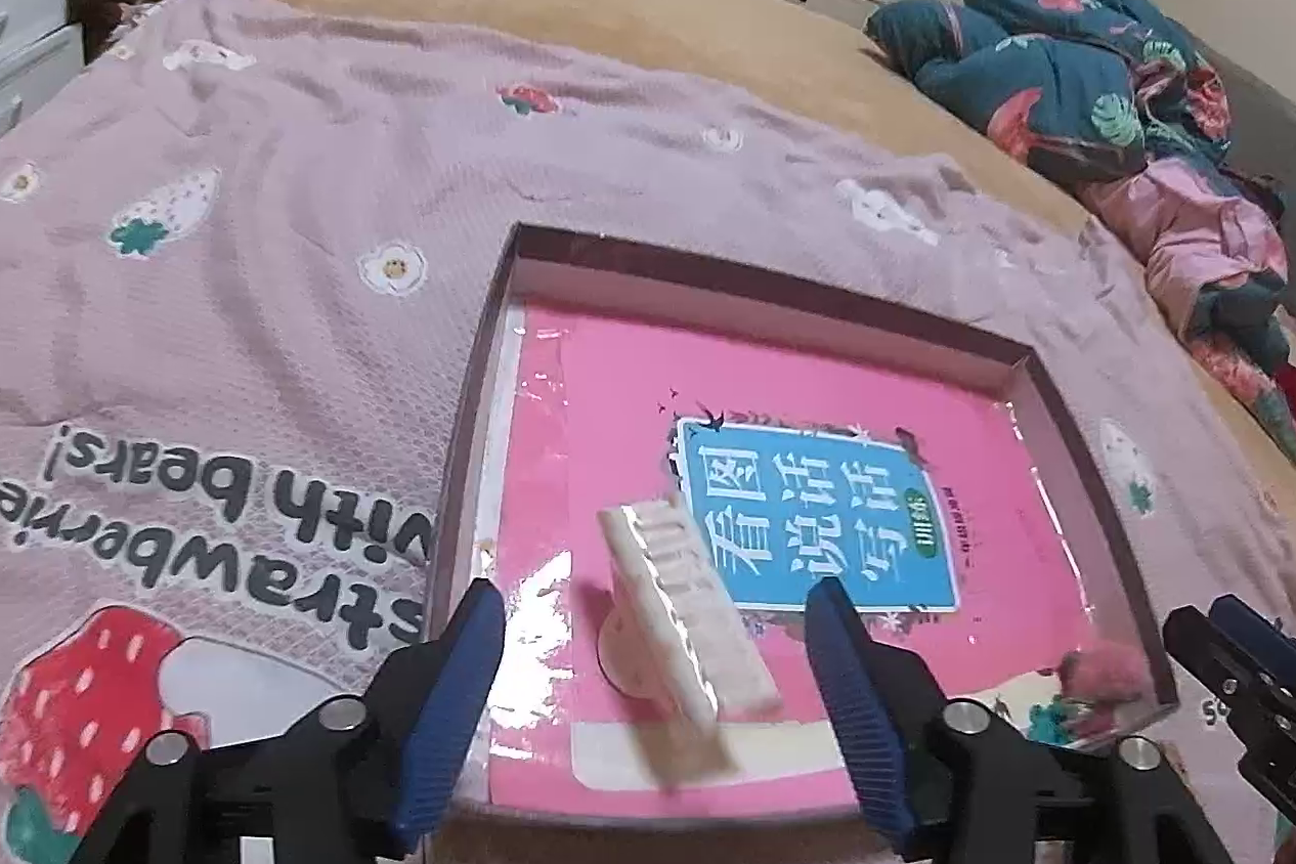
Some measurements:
(1) Find the true width of the white comb-like clip @ (700, 663).
1. 1.6cm
2. 2.8cm
Solution: 2.
(2) What's the depth to the white comb-like clip @ (700, 663)?
1. 30.5cm
2. 15.8cm
Solution: 2.
